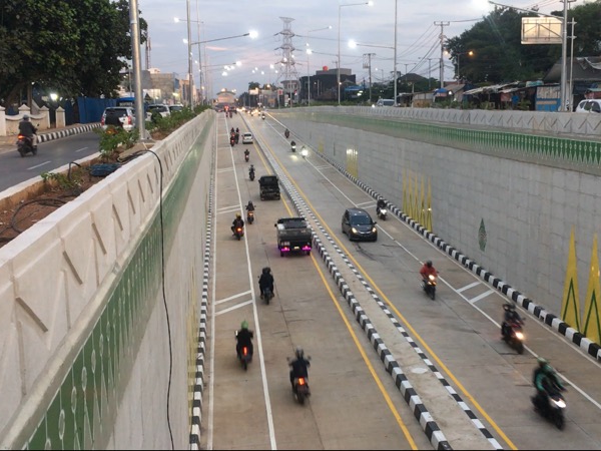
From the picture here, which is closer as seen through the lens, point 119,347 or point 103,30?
point 119,347

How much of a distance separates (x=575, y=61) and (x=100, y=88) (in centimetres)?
3666

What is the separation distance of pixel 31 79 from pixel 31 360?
1787 inches

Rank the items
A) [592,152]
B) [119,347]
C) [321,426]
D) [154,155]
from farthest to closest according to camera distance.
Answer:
[592,152] → [321,426] → [154,155] → [119,347]

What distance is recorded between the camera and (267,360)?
2079 cm

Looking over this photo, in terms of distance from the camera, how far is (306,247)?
33828mm

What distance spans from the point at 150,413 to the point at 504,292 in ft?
73.9

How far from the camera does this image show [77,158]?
2456 cm

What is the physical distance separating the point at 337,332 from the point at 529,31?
26318mm

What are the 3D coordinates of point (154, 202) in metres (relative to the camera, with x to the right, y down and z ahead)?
(-1.90, -0.29, 9.55)

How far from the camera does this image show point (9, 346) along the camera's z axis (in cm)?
327

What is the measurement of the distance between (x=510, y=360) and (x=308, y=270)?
12.8 meters

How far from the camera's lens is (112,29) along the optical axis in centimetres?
5139

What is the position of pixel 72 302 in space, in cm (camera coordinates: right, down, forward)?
(-136, 46, 439)

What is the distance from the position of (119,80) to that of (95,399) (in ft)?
186

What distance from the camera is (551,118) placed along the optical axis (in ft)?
79.0

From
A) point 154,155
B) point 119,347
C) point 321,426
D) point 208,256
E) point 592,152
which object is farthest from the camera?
point 208,256

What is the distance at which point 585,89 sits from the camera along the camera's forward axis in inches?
2024

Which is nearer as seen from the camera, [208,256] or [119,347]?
[119,347]

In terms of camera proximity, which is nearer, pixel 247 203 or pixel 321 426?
pixel 321 426

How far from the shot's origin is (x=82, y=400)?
409 cm

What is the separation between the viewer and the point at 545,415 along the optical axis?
15555mm

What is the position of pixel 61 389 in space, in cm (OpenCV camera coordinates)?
(-122, 84, 377)
